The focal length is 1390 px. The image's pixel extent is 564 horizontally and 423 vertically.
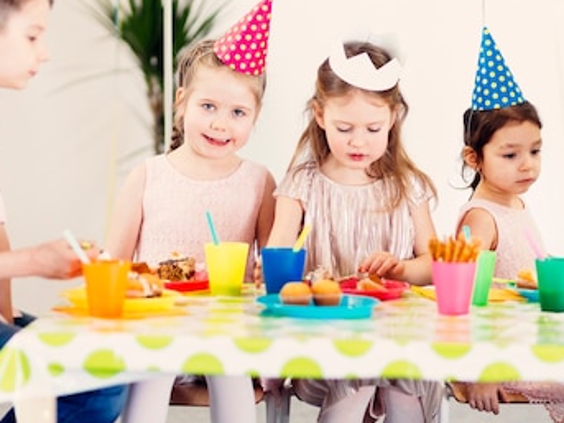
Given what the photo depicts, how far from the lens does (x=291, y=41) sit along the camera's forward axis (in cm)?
523

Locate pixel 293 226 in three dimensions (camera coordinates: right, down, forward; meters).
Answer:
(0.02, 0.03, 2.72)

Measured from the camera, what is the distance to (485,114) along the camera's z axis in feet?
9.78

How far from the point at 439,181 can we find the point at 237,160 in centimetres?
255

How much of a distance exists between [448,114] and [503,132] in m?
2.36

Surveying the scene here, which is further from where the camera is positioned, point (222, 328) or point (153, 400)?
point (153, 400)

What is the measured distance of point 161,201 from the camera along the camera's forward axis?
113 inches

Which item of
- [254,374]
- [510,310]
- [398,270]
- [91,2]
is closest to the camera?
[254,374]

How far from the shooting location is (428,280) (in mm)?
2687

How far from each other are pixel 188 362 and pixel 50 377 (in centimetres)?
18

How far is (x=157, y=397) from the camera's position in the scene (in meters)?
2.41

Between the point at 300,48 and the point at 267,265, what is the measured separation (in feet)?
10.2

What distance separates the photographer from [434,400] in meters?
2.63

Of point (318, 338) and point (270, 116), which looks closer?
point (318, 338)

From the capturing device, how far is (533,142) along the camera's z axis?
2.96m

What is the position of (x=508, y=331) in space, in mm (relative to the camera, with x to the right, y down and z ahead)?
(308, 163, 1883)

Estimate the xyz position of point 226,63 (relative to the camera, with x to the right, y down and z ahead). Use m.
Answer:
(-0.11, -0.30, 2.83)

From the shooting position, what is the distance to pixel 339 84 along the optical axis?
272 cm

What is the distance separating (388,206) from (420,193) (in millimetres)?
82

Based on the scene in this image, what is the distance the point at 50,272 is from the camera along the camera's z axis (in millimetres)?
2061

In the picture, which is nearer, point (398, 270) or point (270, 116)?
point (398, 270)

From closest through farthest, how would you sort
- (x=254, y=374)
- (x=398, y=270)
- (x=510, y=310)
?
(x=254, y=374) < (x=510, y=310) < (x=398, y=270)

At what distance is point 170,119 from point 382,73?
195 cm
